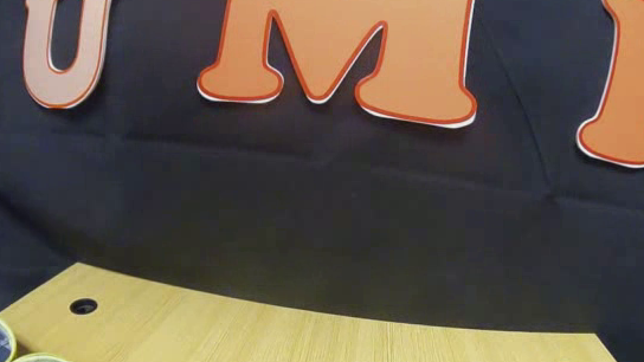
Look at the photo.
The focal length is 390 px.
Prompt: Work out how far the surface at [342, 73] is from the camera's viewpoint. Tell me briefly.
Response: Relative to the camera, the surface at [342, 73] sits at a depth of 442 mm.

Prompt: Work out how far the surface at [540, 82] is from the camera's viewpoint. Tell me briefly.
Response: Relative to the camera, the surface at [540, 82] sits at a depth of 403 mm.

Prompt: Work out how far the surface at [105, 267] is from the camera's viewpoint. Tell me briefly.
Response: Relative to the camera, the surface at [105, 267] sits at a depth of 653 mm.

Prompt: Work out how far the surface at [180, 43] is from the camera's viewpoint. Tell me briefly.
Response: Relative to the camera, the surface at [180, 43] sits at a depth of 465 mm.

